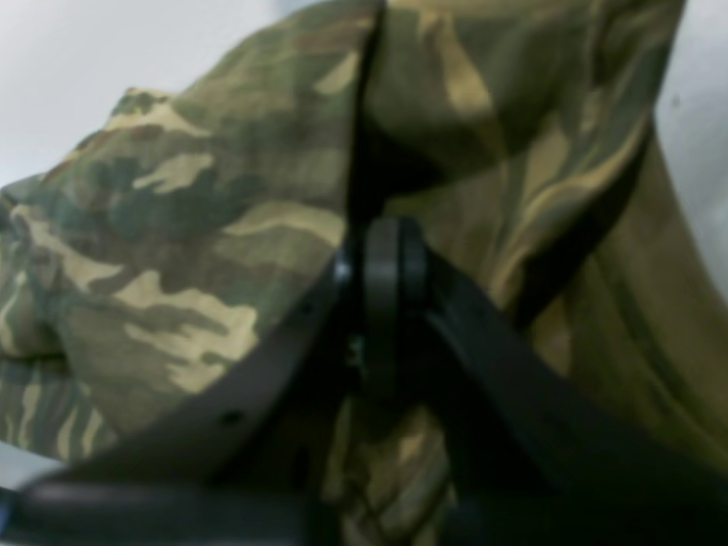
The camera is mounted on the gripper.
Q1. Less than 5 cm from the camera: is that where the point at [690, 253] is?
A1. no

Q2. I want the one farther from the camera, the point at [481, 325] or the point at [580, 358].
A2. the point at [580, 358]

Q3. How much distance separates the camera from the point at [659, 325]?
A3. 10.1 cm

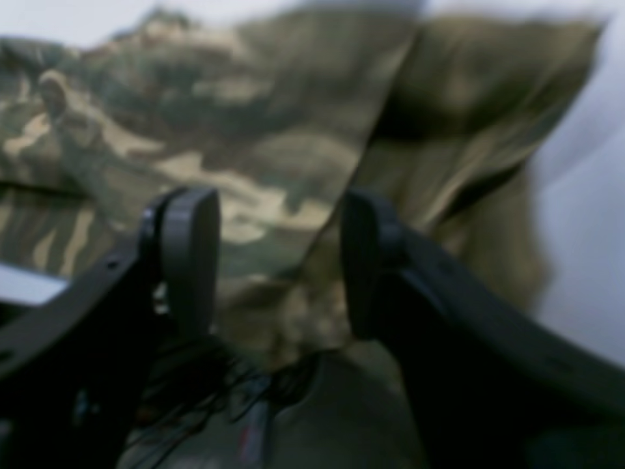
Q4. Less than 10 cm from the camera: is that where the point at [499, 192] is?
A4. no

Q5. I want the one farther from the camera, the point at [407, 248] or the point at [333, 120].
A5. the point at [333, 120]

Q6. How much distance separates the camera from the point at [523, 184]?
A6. 19.0 cm

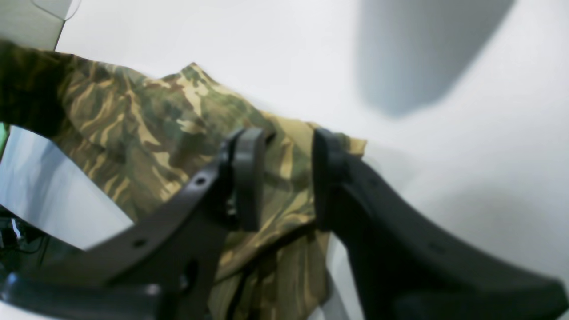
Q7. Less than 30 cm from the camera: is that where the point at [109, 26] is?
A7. no

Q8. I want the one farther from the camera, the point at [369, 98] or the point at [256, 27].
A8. the point at [256, 27]

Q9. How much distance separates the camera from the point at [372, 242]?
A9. 7.0 cm

